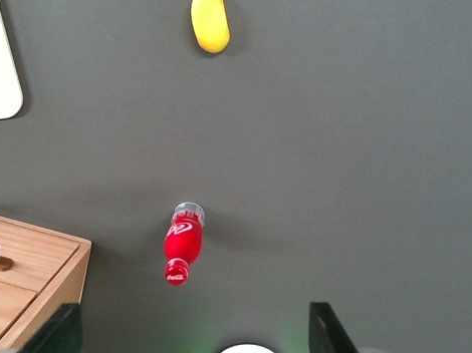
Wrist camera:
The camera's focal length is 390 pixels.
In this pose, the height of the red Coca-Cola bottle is 16.9 centimetres.
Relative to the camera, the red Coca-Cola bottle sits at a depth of 53.3 centimetres.
